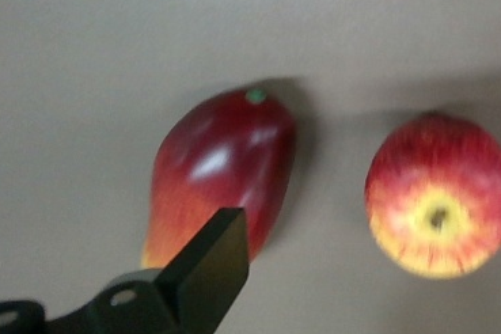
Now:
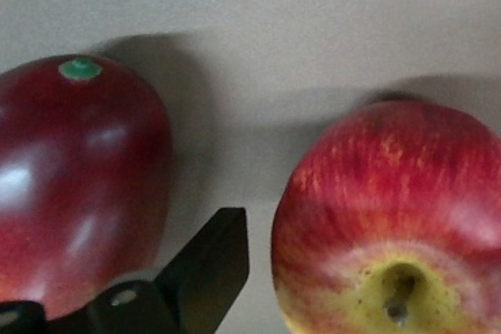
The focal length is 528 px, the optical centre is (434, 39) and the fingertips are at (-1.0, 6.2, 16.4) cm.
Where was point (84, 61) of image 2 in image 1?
[257, 91]
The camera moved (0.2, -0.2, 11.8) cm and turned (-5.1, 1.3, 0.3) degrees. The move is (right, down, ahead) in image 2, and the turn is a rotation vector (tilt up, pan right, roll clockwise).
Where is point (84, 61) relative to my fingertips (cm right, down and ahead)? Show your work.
Match in image 1: (257, 91)
Lens distortion: small
With the camera's turn undone = (257, 91) rotated by (5.1, -1.3, -0.3) degrees = (245, 45)
Parallax in x = 245 - 84 = 161 px
Pixels from centre = 245 - 434 = -189 px
Depth = (focal length × move right - pixels from centre × move ahead) / parallax = (528 × 0.2 - (-189) × 11.8) / 161 = (105.6 - (-2230.2)) / 161 = 2335.8 / 161 = 14.5 cm
Right of the camera = (x - centre x) × depth / focal length = (84 - 434) × 14.5 / 528 = -9.6 cm
Down from the camera = (y - centre y) × depth / focal length = (61 - 39) × 14.5 / 528 = 0.6 cm
Offset = (right, down, depth) - fingertips = (-9.6, 0.6, 14.5) - (-1.0, 6.2, 16.4) = (-8.6, -5.6, -1.9) cm
Is that point where the fingertips would close? no
